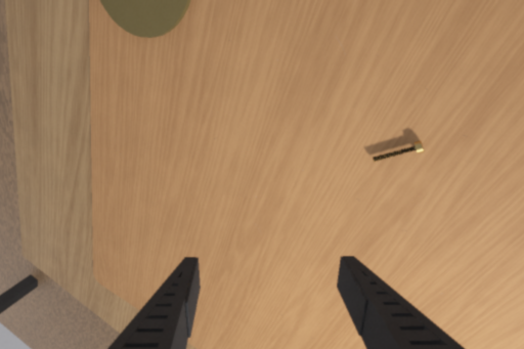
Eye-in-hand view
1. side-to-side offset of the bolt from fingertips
For the bolt: 9.7 centimetres right.
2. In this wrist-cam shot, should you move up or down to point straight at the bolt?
The gripper should go up.
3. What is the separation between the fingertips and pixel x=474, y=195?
Pixel x=474, y=195 is 15.9 centimetres away.
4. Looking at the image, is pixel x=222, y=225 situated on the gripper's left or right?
From what I can see, left.
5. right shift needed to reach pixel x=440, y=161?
Yes.
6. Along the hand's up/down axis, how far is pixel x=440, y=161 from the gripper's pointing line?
1.9 centimetres up in the wrist view.
